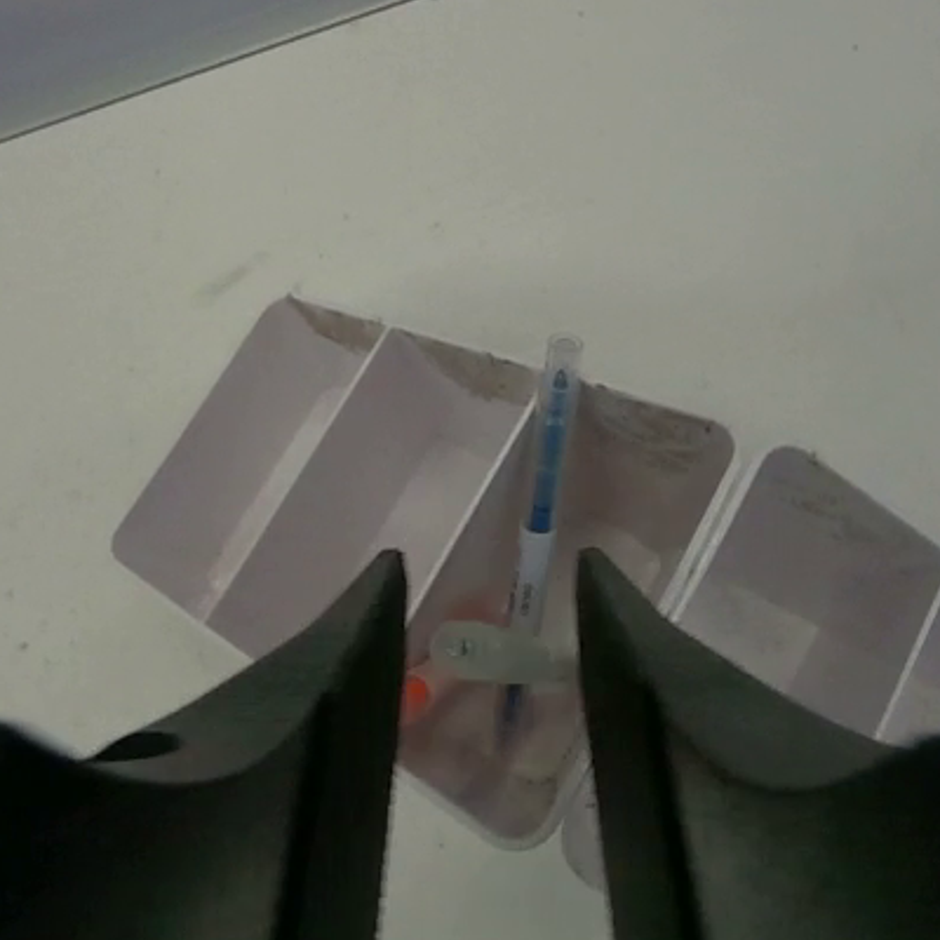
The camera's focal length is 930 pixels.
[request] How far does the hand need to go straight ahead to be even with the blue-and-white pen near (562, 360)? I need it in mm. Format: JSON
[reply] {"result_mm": 69}
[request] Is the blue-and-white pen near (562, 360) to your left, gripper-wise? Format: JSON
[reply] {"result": false}
